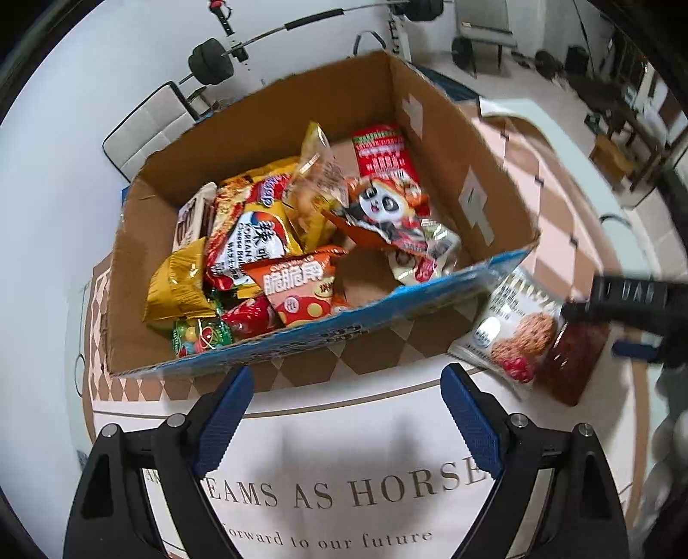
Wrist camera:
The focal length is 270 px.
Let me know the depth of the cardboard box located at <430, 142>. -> about 0.203 m
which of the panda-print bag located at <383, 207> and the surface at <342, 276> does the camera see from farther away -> the surface at <342, 276>
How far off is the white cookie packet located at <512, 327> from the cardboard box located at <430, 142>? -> about 0.178 m
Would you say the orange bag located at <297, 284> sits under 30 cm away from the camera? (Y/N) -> Y
